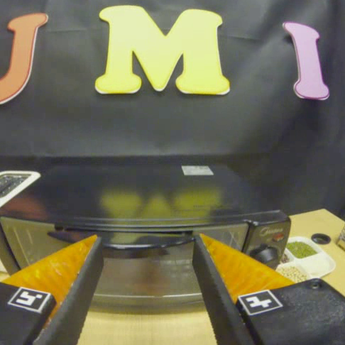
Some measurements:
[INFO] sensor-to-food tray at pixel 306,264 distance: 355 mm
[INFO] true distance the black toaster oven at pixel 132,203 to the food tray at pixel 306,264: 371 mm
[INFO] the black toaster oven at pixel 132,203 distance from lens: 251 mm
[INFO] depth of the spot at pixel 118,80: 496 mm
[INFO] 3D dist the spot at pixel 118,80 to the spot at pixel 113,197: 376 mm
